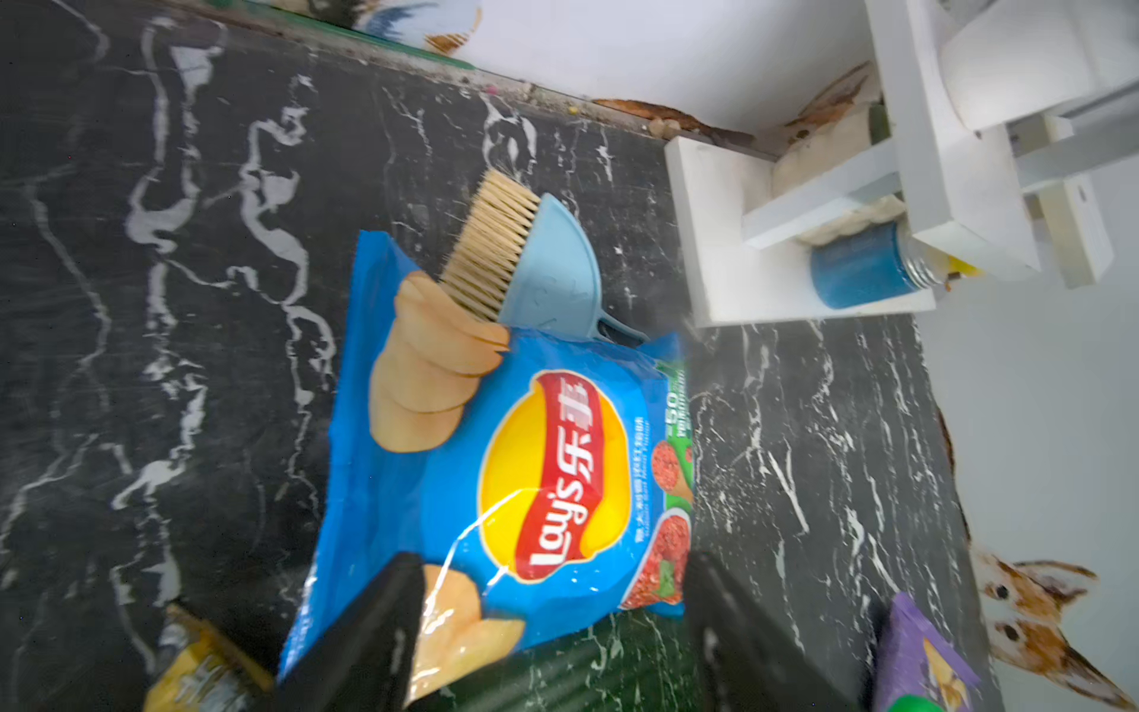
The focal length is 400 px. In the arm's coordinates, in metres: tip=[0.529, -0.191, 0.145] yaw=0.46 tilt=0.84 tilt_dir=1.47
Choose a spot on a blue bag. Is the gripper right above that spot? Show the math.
Blue bag: at (505, 469)
Spot straight below the gripper: (489, 535)
Offset right in the picture ≈ 0.004 m
Offset up in the picture ≈ 0.020 m
Picture right, in the arm's axes = (cos(yaw), sin(yaw)) = (cos(0.46), sin(0.46)) = (0.896, 0.444)
Picture up, in the arm's axes = (-sin(yaw), cos(yaw)) = (-0.444, 0.896)
Move = offset right · picture right + offset up · picture up = 0.004 · (0.896, 0.444) + 0.020 · (-0.444, 0.896) = (-0.005, 0.020) m
New position = tip + move = (0.529, -0.191) + (-0.005, 0.020) = (0.524, -0.171) m
Distance to move = √((-0.005)² + 0.020²) = 0.021 m
Lined up (within 0.02 m)? 0.021 ≥ 0.02, so no
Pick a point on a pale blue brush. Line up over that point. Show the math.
Pale blue brush: at (554, 265)
Spot straight below the gripper: (489, 535)
Offset right in the picture ≈ 0.070 m
Offset up in the picture ≈ 0.133 m
Picture right, in the arm's axes = (cos(yaw), sin(yaw)) = (cos(0.46), sin(0.46)) = (0.896, 0.444)
Picture up, in the arm's axes = (-sin(yaw), cos(yaw)) = (-0.444, 0.896)
Move = offset right · picture right + offset up · picture up = 0.070 · (0.896, 0.444) + 0.133 · (-0.444, 0.896) = (0.004, 0.150) m
New position = tip + move = (0.529, -0.191) + (0.004, 0.150) = (0.533, -0.041) m
Distance to move = √(0.004² + 0.150²) = 0.150 m
Already lined up (within 0.02 m)? 0.150 ≥ 0.02, so no
